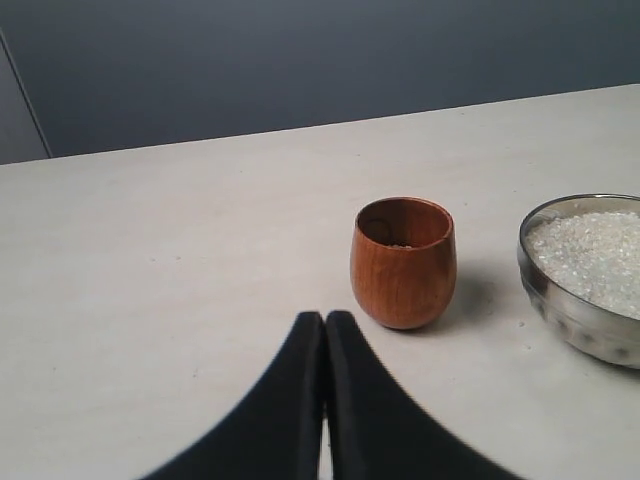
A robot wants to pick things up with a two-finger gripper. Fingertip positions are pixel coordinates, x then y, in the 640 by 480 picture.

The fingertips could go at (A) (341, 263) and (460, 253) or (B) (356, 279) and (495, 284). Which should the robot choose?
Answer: A

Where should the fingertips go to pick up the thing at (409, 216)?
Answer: [[340, 253], [468, 259]]

